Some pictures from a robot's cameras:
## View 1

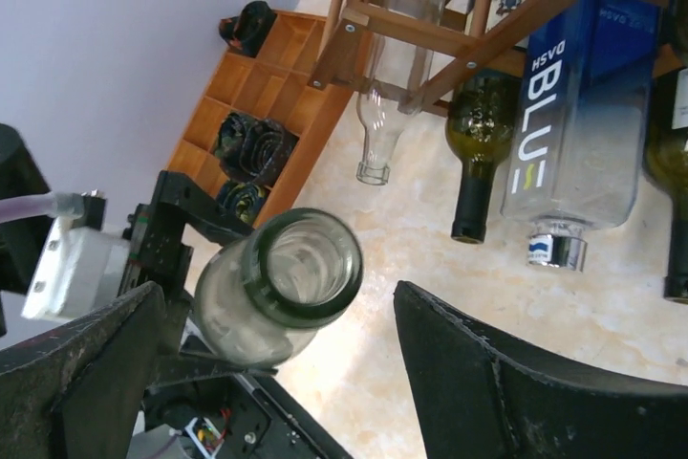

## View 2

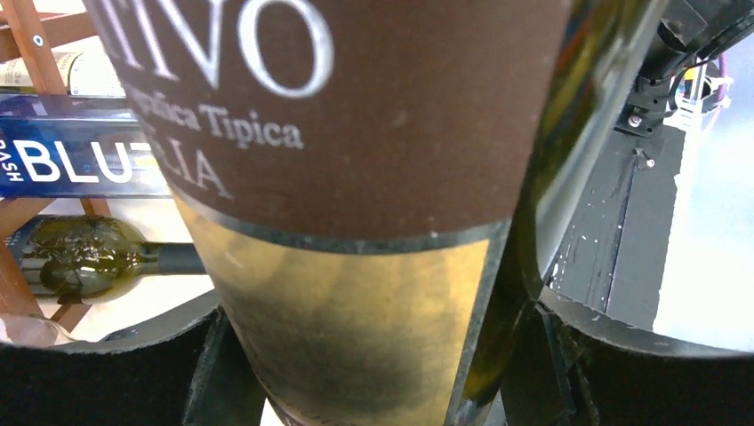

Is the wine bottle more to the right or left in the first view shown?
Right

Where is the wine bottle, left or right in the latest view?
Left

